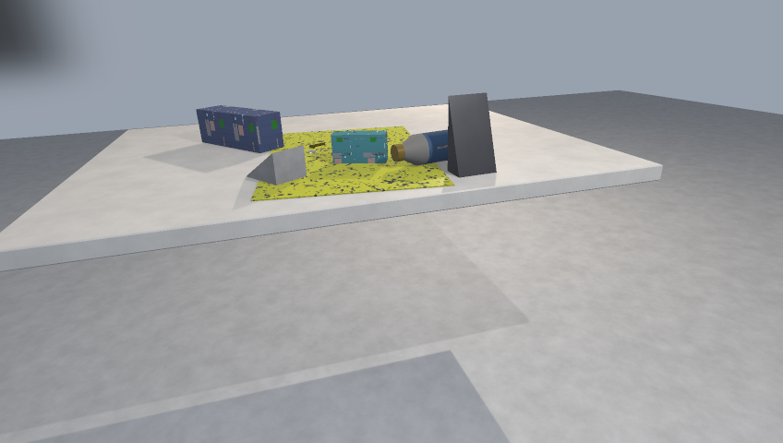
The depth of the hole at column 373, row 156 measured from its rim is 0.3 centimeters.
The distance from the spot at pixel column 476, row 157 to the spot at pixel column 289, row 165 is 30.6 centimeters.
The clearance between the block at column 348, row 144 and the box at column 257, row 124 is 16.9 centimeters.
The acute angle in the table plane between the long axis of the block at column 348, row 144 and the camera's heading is 83°.
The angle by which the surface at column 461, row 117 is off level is 71°.
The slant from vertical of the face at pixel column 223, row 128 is 0°.
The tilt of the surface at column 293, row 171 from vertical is 0°.
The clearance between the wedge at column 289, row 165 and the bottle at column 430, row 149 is 14.8 centimeters.
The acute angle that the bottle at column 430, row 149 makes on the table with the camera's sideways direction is 27°.
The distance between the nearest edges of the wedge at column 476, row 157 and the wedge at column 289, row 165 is 23.9 centimeters.
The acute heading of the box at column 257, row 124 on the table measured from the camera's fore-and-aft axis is 52°.
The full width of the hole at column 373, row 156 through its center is 1.5 centimeters.
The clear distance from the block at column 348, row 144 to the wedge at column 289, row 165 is 7.9 centimeters.
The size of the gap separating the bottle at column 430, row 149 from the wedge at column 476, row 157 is 2.9 centimeters.
